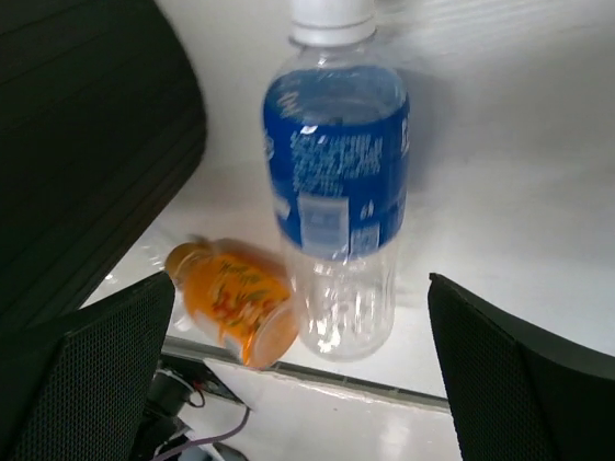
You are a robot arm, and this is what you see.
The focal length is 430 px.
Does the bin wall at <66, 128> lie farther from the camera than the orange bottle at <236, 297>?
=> no
